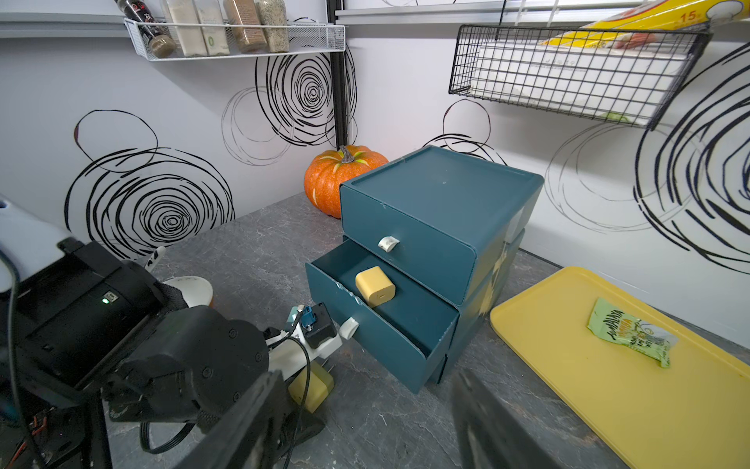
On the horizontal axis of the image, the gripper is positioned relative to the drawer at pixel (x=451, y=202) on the left.
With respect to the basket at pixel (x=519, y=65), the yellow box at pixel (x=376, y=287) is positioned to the left in the frame.
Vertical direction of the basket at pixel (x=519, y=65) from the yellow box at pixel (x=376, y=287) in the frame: up
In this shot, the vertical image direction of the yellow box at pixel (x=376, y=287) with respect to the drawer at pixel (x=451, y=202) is down.
